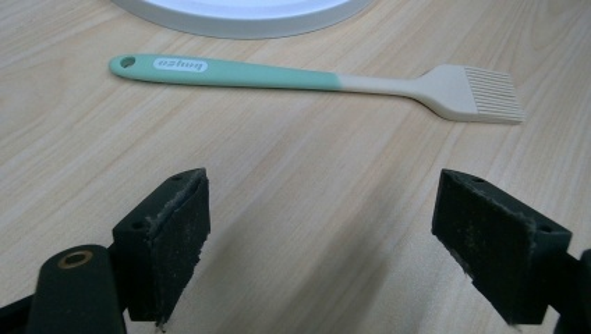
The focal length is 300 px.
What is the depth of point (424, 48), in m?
0.173
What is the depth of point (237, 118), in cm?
14.0
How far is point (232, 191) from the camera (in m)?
0.125
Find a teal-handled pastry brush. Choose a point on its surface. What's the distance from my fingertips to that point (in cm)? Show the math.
Where the fingertips would meet: pixel (321, 187), depth ≈ 11.4 cm
Teal-handled pastry brush: pixel (314, 80), depth ≈ 14.6 cm
Forward = object depth - fingertip depth = 14.6 - 11.4 = 3.2 cm
Right of the fingertips ≈ -0.1 cm
Down from the fingertips ≈ -5.0 cm
Distance = √(forward² + right² + down²) = √(3.2² + (-0.1)² + (-5.0)²) = 5.9 cm
